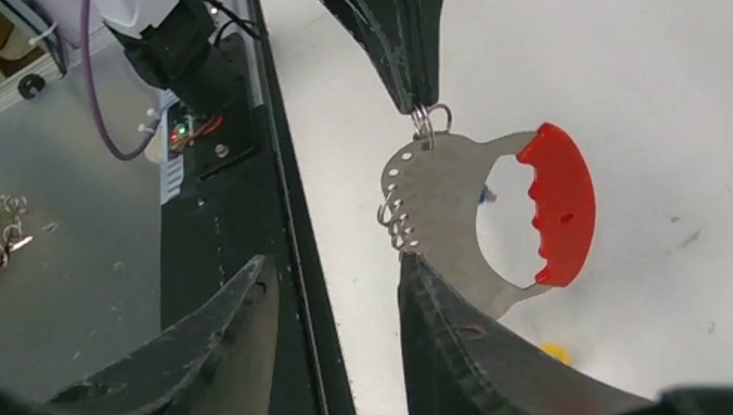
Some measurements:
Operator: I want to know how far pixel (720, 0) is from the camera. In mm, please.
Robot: Roughly 474mm.
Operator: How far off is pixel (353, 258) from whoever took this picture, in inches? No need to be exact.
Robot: Roughly 19in.
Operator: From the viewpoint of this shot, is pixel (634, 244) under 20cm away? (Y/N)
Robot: N.
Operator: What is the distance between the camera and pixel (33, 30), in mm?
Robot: Roughly 870mm.
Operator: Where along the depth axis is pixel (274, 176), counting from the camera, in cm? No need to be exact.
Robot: Roughly 58cm.
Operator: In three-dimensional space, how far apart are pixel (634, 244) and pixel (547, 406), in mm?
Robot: Roughly 367mm.
